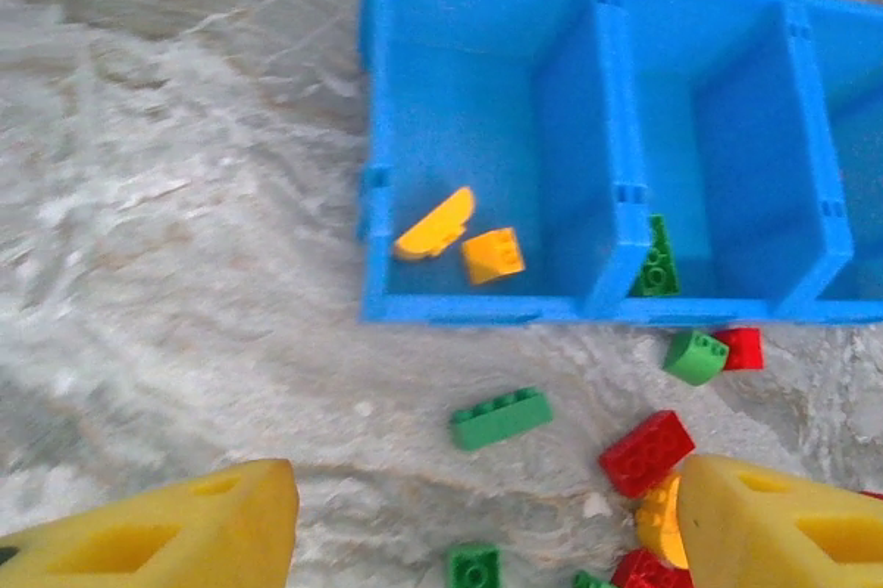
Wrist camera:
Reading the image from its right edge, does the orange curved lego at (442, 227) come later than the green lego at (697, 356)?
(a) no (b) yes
b
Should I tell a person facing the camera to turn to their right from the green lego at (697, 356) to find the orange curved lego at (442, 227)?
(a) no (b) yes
b
